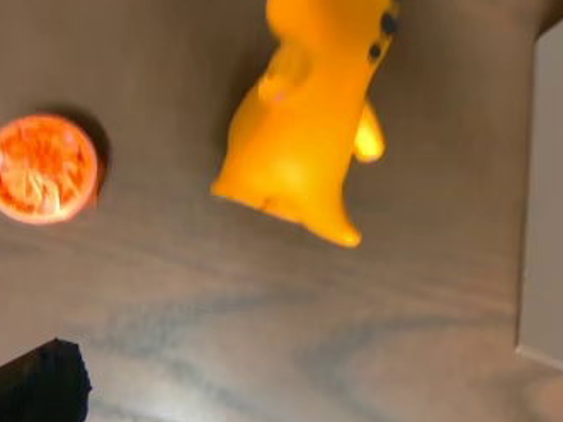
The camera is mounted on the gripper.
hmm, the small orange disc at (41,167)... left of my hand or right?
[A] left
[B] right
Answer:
A
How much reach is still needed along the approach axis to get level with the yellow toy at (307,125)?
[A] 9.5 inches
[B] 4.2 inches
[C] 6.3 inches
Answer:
C
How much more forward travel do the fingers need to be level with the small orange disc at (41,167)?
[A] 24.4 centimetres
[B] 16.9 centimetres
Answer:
B
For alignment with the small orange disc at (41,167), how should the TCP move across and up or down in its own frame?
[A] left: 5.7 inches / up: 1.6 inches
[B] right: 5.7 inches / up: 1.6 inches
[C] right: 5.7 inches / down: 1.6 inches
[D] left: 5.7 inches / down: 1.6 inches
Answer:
D
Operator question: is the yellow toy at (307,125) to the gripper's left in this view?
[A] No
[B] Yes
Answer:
B
